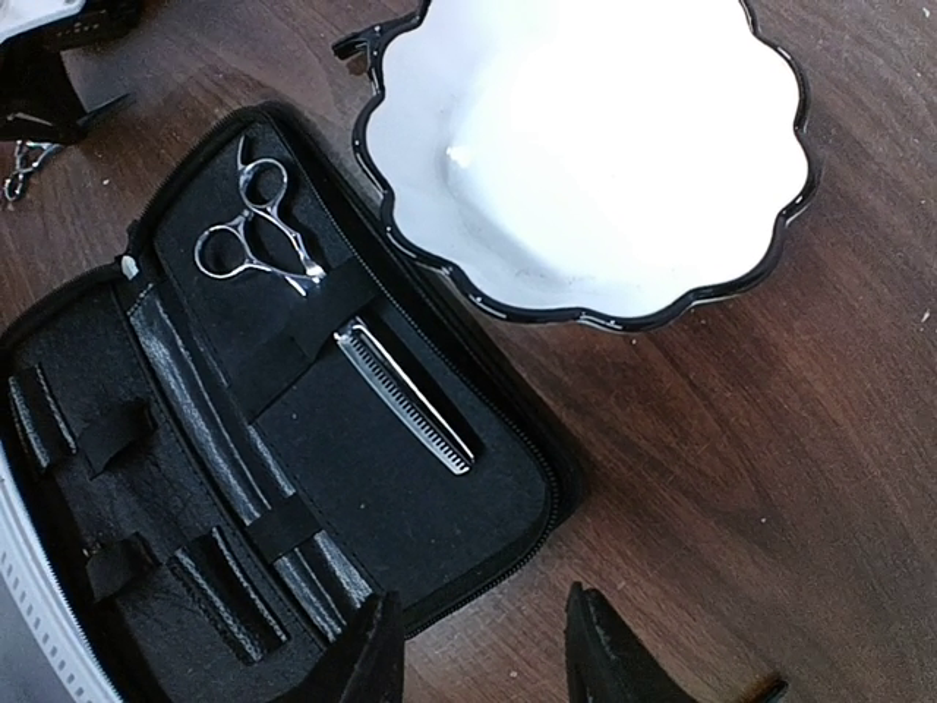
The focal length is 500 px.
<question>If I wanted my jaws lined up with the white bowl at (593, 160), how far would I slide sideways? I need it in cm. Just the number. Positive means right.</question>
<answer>4</answer>
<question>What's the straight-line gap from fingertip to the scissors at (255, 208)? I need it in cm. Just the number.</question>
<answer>17</answer>
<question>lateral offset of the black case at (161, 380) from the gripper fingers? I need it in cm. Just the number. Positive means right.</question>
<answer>-14</answer>
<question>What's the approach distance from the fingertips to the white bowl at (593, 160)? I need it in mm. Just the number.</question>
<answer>112</answer>
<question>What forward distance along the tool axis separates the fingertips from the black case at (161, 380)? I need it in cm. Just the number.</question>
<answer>10</answer>
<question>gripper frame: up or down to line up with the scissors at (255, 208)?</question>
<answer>up</answer>
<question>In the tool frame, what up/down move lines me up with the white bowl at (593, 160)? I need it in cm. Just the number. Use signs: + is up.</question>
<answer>8</answer>
